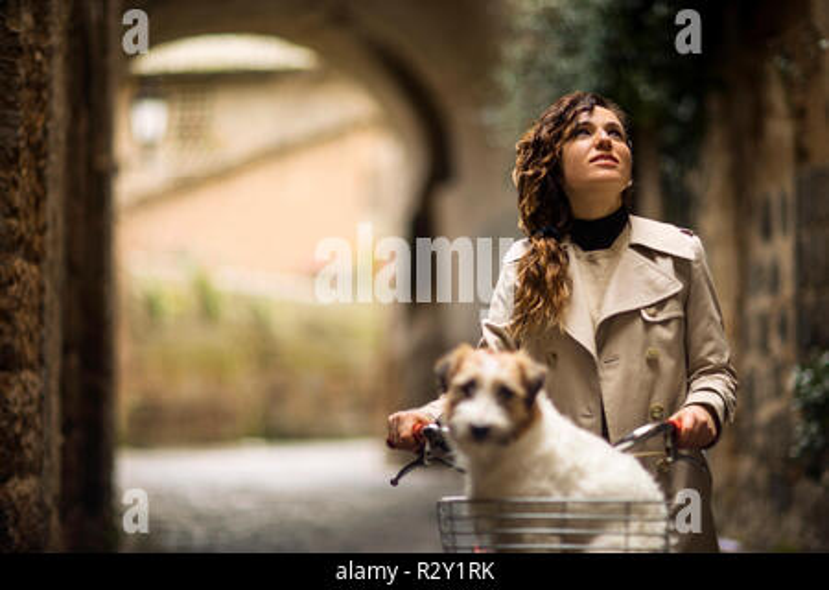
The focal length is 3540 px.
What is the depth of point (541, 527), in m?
5.85
